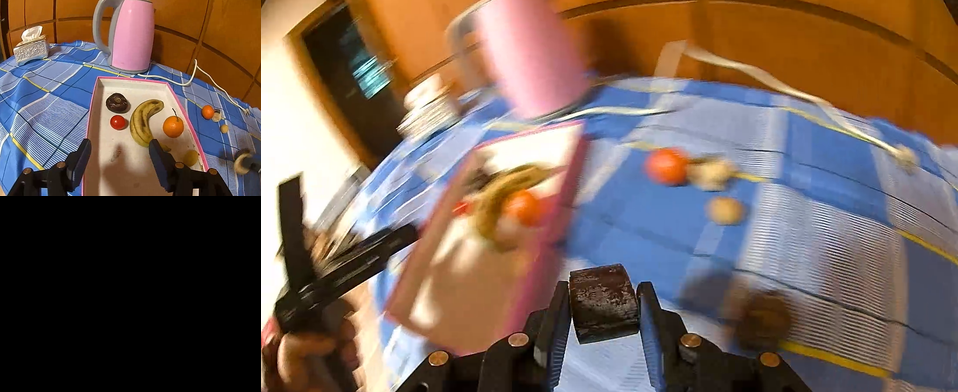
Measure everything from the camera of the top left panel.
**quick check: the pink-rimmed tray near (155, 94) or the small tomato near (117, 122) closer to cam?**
small tomato

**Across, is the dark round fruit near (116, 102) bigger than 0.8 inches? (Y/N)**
Y.

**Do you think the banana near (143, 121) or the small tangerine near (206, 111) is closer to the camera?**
banana

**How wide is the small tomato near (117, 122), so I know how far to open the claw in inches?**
1.1

